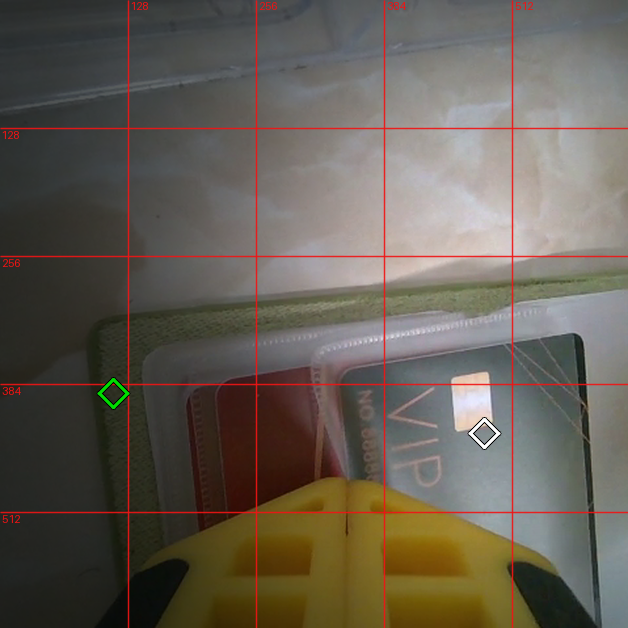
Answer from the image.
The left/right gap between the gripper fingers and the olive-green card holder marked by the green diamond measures 37 millimetres to the left.
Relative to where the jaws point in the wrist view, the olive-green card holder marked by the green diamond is 25 millimetres up.
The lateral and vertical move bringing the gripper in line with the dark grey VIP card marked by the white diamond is 30 millimetres to the right and 0 millimetres up.
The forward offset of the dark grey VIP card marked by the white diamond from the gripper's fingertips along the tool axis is 21 millimetres.
